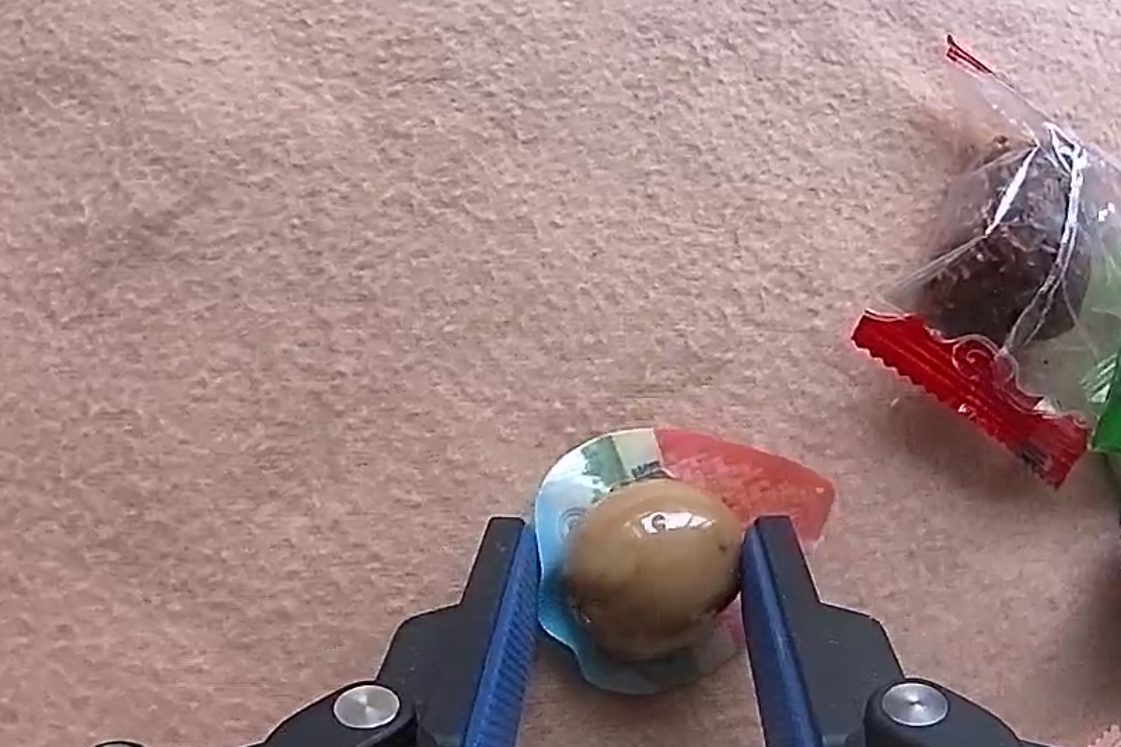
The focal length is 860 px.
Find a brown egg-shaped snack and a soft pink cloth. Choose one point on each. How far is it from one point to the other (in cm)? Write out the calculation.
Brown egg-shaped snack: pixel (652, 562), depth: about 11.5 cm
Soft pink cloth: pixel (44, 328), depth: about 12.0 cm
Gap across the image: about 10.7 cm
Depth gap = 12.0 - 11.5 = 0.5 cm
Distance = sqrt(gap across the image^2 + depth gap^2) = sqrt(10.7^2 + 0.5^2) = 10.7 cm
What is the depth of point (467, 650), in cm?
8.8
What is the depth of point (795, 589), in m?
0.101
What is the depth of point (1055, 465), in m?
0.153
